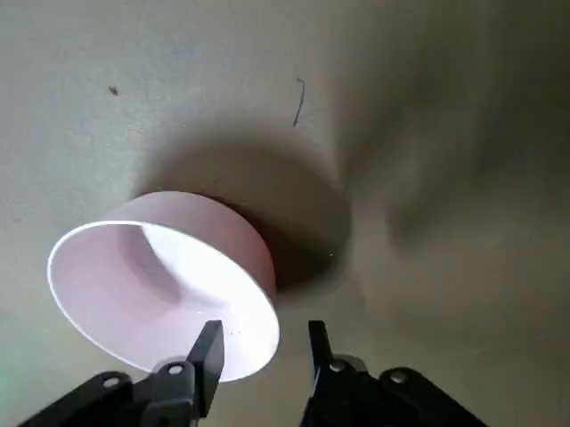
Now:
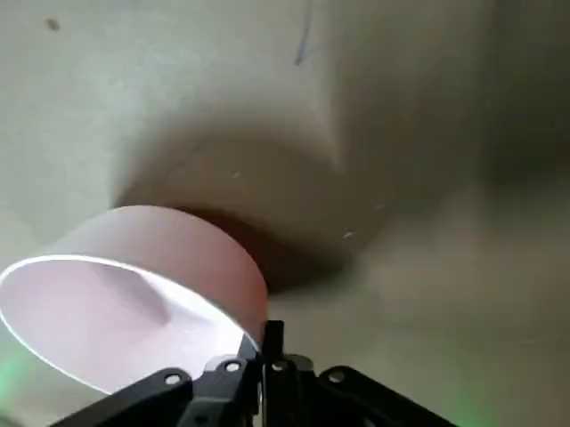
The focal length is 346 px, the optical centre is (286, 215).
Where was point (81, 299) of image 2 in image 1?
[104, 307]
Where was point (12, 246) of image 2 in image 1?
[39, 264]
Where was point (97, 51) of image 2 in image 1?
[145, 111]
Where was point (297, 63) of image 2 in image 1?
[294, 124]
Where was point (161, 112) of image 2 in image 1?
[188, 157]
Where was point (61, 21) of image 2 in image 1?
[119, 89]
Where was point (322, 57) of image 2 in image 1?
[311, 123]
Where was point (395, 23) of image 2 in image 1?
[361, 104]
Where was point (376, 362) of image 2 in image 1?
hidden
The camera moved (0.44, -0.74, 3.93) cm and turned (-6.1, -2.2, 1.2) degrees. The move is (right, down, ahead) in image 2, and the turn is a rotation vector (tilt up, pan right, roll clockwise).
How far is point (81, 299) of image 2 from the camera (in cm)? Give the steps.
Match in image 1: (104, 307)
Lens distortion: small
Corrected for the turn = (104, 307) rotated by (6.1, 2.2, -1.2) degrees = (126, 271)
Disparity in x = 126 - 81 = 45 px
Pixels from centre = 126 - 286 = -160 px
Depth = (focal length * move right - pixels from centre * move ahead) / disparity = (346 * 0.44 - (-160) * 3.93) / 45 = (152.24 - (-628.8)) / 45 = 781.04 / 45 = 17.4 cm
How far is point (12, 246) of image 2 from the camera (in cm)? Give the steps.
Match in image 1: (39, 264)
Lens distortion: small
Corrected for the turn = (39, 264) rotated by (6.1, 2.2, -1.2) degrees = (61, 231)
Disparity in x = 61 - 12 = 49 px
Pixels from centre = 61 - 286 = -225 px
Depth = (focal length * move right - pixels from centre * move ahead) / disparity = (346 * 0.44 - (-225) * 3.93) / 49 = (152.24 - (-884.25)) / 49 = 1036.49 / 49 = 21.2 cm
